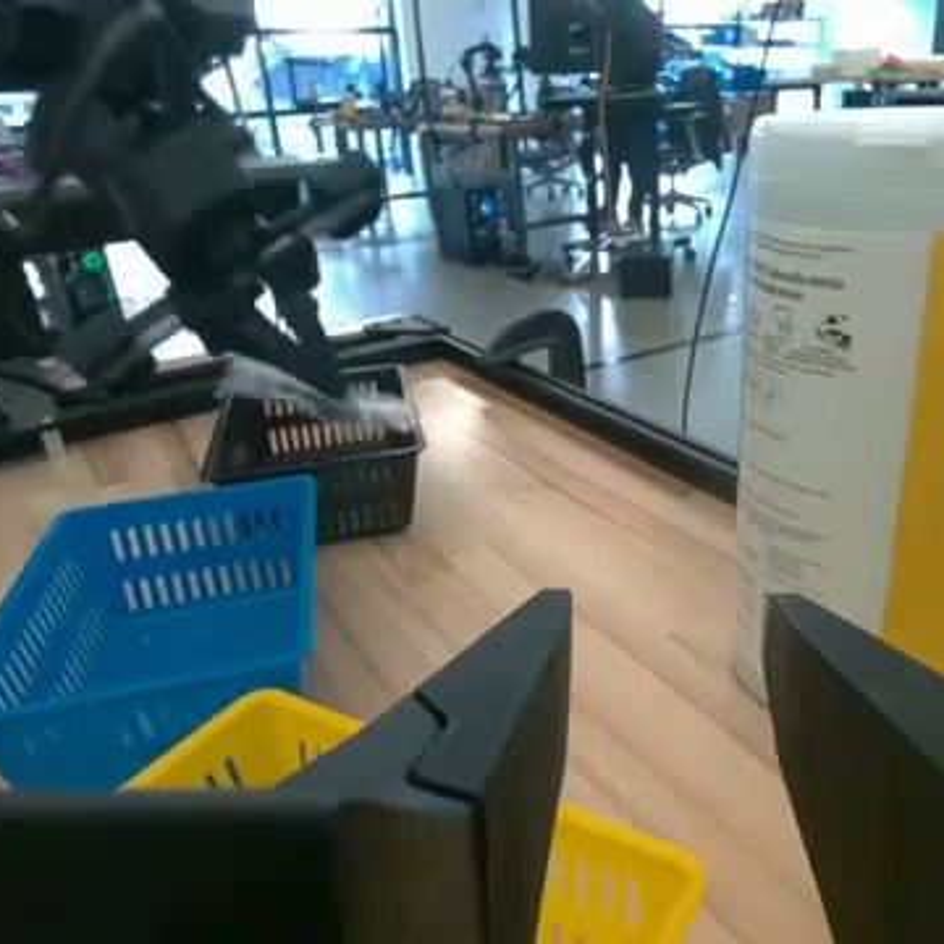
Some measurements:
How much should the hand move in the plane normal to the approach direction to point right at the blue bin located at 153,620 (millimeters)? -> Left by 223 mm, then down by 147 mm.
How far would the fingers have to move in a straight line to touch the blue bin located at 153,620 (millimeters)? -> 368 mm.
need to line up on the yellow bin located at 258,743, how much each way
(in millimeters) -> Left by 116 mm, then down by 110 mm.
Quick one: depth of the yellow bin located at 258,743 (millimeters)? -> 258 mm.
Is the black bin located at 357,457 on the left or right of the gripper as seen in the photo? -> Left.
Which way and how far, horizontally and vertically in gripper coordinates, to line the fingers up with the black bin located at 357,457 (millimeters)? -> Left by 139 mm, then down by 91 mm.
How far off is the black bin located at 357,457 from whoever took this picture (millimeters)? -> 444 mm.
